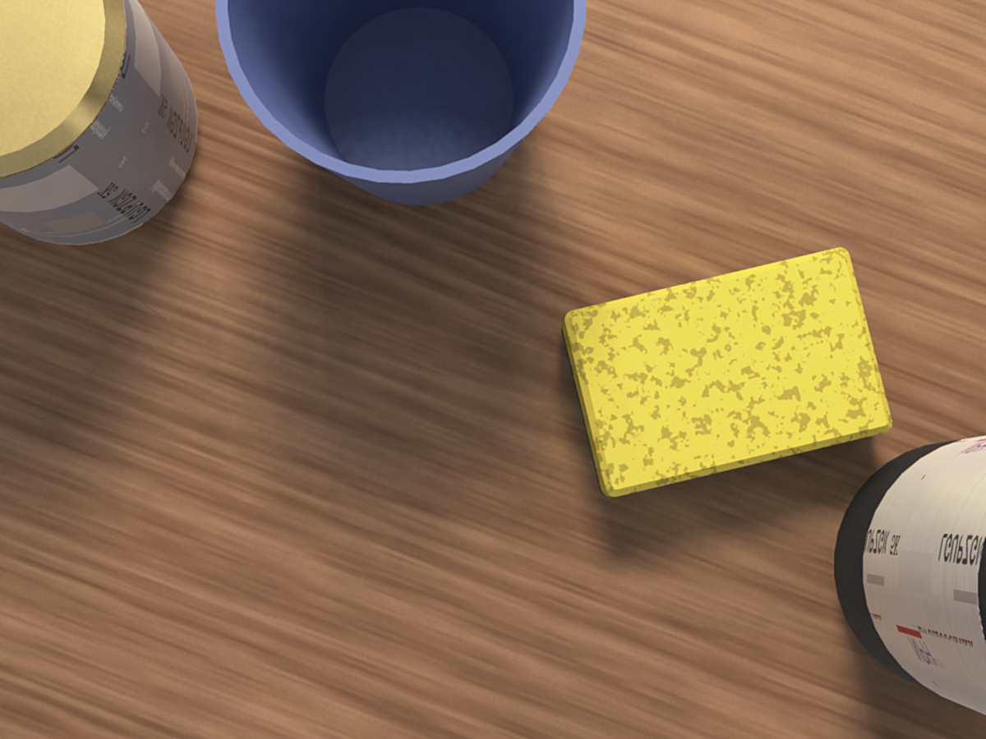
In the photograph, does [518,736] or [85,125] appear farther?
[518,736]

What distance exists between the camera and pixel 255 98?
40.9 centimetres

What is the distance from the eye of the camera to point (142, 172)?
46.8cm

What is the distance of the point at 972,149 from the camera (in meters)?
0.516

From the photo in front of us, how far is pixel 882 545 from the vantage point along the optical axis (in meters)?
0.445

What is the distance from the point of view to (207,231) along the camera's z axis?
1.684ft

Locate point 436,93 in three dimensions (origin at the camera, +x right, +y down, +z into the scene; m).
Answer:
(-0.017, -0.085, 0.513)

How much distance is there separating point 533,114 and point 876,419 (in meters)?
0.145

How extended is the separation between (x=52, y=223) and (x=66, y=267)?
4.3 centimetres

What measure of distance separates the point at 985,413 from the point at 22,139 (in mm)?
292

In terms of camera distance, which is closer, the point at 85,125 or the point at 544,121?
the point at 85,125

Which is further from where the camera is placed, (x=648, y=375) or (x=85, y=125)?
(x=648, y=375)

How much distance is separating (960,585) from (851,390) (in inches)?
4.73

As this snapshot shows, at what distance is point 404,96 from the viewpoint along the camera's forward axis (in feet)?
1.682

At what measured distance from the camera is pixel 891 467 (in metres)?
0.491

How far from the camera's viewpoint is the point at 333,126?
0.512 metres

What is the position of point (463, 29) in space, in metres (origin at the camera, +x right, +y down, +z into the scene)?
(-0.009, -0.105, 0.514)
